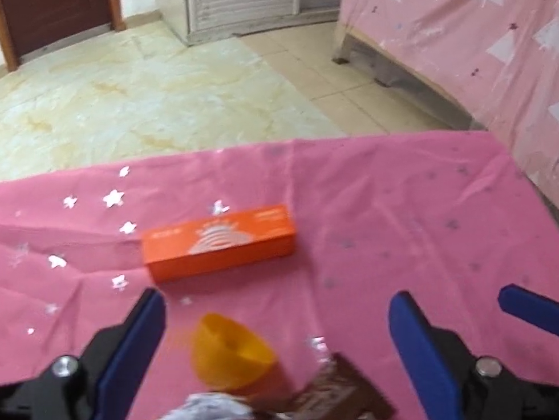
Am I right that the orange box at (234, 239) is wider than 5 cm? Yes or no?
no
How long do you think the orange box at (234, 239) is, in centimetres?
My estimate is 9.0 cm.
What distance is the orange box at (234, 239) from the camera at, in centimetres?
The orange box at (234, 239) sits about 20.2 cm away.
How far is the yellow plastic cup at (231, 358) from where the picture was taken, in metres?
Maybe 0.149 m.
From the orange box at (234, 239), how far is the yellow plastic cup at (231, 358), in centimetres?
approx 7.3 cm
